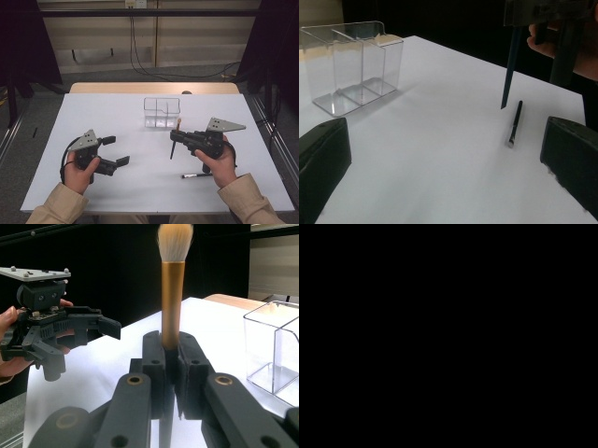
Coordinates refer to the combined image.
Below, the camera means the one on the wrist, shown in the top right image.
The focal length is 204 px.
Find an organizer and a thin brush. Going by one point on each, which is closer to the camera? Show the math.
Organizer: pixel (353, 70), depth ≈ 25.3 cm
Thin brush: pixel (514, 123), depth ≈ 32.9 cm
Depths: 25.3 < 32.9
Answer: organizer
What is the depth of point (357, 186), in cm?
19.5
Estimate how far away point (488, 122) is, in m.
0.33
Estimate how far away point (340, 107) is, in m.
0.27
